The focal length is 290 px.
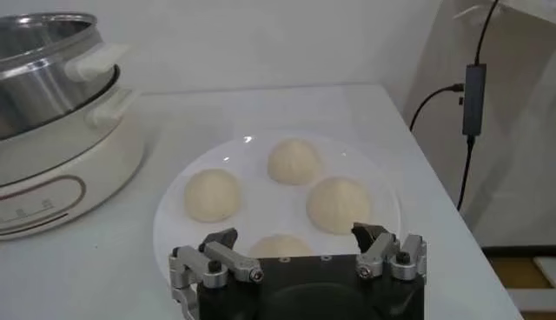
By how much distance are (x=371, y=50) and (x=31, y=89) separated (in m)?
0.588

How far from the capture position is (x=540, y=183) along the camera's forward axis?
27.29 inches

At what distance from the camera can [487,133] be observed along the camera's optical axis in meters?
0.623

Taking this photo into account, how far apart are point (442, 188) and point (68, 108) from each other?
520 millimetres

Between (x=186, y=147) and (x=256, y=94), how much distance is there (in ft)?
0.787

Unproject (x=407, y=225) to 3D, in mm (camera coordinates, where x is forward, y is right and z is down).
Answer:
(371, 166, 78)

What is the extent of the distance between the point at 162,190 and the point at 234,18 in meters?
0.390

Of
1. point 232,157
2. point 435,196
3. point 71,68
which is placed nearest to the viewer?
point 71,68

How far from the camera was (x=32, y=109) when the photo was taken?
0.322m

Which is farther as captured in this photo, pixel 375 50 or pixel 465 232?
pixel 375 50

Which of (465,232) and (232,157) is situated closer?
(465,232)

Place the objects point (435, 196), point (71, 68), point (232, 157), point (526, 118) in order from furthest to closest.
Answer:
point (526, 118)
point (232, 157)
point (435, 196)
point (71, 68)

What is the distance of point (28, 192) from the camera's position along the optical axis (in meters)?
0.358

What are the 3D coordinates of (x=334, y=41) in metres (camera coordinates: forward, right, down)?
(0.610, 0.117, -0.265)

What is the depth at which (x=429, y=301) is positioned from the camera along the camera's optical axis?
295 millimetres

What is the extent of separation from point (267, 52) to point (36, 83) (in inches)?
17.11

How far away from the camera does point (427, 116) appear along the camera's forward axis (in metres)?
0.634

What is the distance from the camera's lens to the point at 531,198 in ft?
2.390

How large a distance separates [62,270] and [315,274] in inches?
13.90

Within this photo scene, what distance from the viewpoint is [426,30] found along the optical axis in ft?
1.918

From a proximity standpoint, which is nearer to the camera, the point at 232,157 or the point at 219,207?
the point at 219,207

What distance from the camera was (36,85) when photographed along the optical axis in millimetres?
318

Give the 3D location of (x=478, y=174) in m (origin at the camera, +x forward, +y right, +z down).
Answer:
(0.689, 0.481, 0.022)
